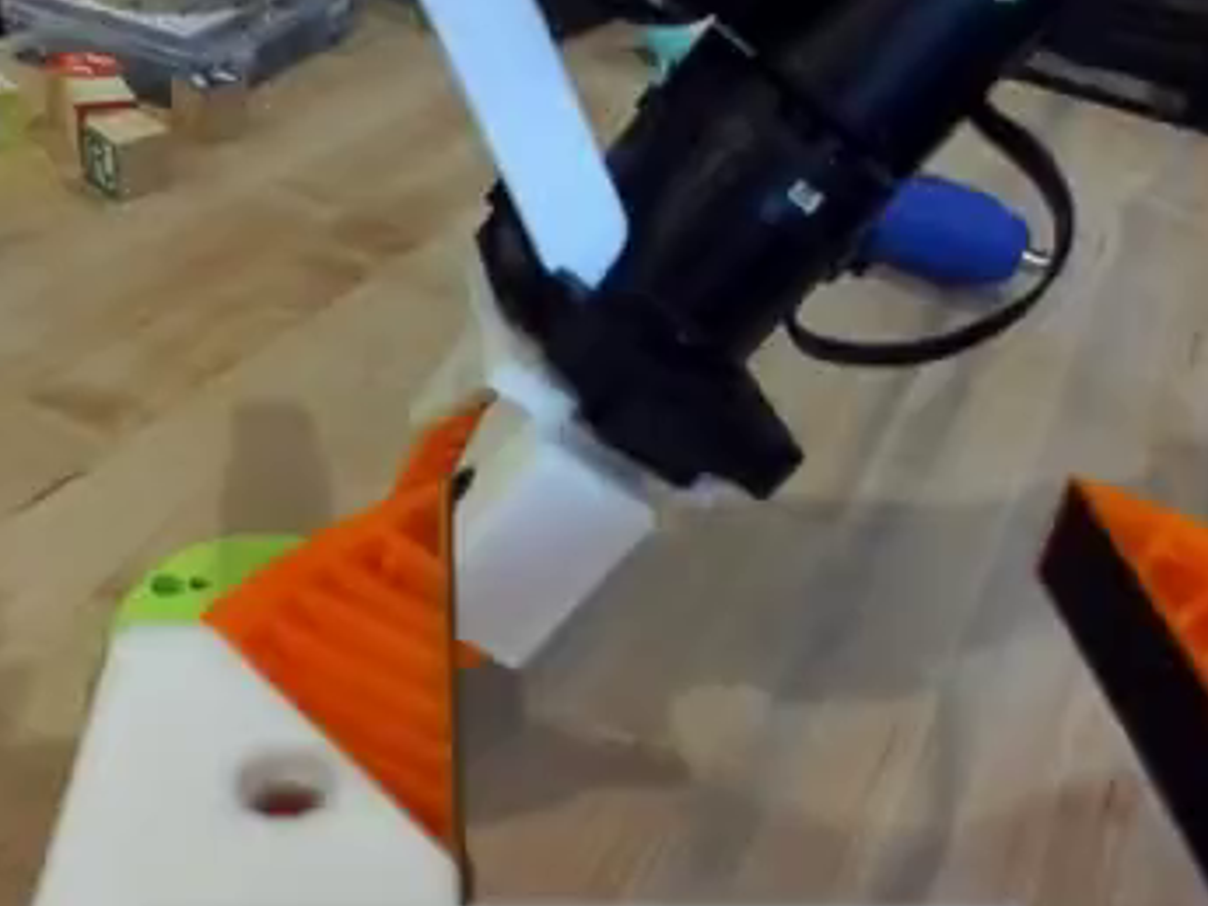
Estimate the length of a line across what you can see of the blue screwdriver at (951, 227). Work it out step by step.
True span ≈ 4.7 cm
Endpoints: (934, 282), (965, 185)
Span in pixels = sqrt((965 - 934)^2 + (282 - 185)^2) = 102 px
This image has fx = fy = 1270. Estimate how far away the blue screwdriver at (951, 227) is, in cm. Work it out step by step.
Distance = focal length * true span / span in pixels = 1270 * 4.7 / 102 = 58.5 cm
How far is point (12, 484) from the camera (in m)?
0.428
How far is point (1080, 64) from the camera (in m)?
1.615
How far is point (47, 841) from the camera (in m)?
0.322
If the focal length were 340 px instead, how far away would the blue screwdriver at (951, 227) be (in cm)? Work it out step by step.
Distance = focal length * true span / span in pixels = 340 * 4.7 / 102 = 15.7 cm
